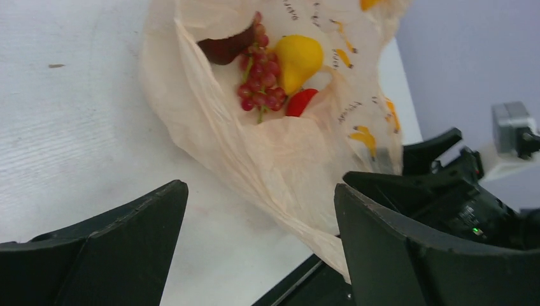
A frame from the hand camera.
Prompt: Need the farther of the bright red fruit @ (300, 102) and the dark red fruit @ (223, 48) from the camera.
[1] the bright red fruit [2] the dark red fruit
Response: 1

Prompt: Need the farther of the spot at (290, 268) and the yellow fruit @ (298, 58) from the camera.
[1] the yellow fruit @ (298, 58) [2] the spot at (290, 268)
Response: 2

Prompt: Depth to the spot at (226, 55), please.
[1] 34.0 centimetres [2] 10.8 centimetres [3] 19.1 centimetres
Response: 1

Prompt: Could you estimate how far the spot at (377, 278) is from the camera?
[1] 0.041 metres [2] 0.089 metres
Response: 2

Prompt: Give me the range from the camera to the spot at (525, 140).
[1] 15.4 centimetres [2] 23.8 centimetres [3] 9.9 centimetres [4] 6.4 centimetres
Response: 2

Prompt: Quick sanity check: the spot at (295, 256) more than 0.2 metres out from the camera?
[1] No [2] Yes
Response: 2

